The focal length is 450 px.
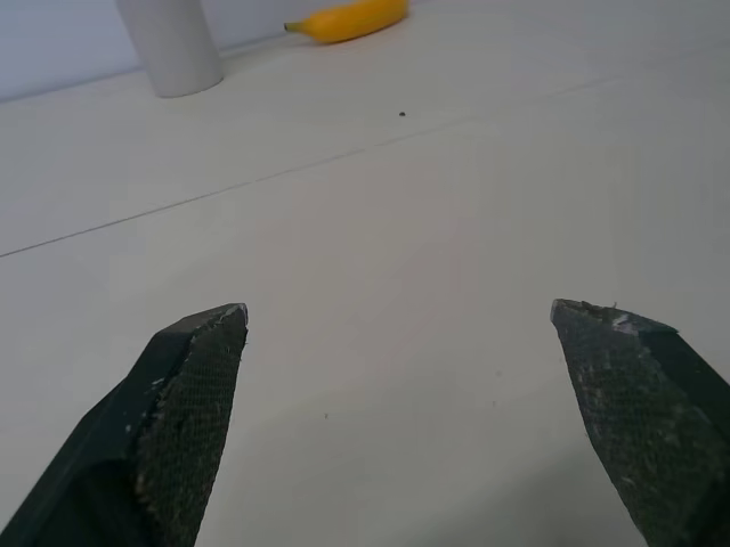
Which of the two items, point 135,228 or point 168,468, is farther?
point 135,228

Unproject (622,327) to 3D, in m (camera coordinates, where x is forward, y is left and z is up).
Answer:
(0.076, -0.043, -0.008)

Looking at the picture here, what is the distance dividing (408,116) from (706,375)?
12.67 inches

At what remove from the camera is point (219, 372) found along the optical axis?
85 mm

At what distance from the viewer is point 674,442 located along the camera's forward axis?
2.50 inches

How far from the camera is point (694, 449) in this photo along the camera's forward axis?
0.060 m

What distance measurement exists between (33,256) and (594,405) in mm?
328

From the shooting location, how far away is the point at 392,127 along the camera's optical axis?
344 millimetres

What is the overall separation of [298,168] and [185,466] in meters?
0.269

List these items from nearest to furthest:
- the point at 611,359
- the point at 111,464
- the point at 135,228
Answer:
the point at 111,464
the point at 611,359
the point at 135,228

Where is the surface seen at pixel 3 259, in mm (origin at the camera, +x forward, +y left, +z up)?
(290, 236, 12)

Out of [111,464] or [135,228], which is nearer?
[111,464]

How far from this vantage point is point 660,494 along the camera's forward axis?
0.066 meters

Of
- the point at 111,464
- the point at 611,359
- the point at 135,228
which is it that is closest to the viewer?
the point at 111,464

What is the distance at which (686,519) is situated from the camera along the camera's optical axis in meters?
0.062

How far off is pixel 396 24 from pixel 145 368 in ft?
2.083

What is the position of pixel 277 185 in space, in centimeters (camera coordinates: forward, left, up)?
(30.2, 5.9, 6.2)

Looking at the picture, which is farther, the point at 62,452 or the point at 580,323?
the point at 580,323

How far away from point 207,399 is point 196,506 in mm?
17

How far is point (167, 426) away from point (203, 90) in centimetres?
51.5

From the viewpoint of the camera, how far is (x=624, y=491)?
75mm

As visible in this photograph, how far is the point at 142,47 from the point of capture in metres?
0.466

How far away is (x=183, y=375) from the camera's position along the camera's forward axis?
0.069 meters
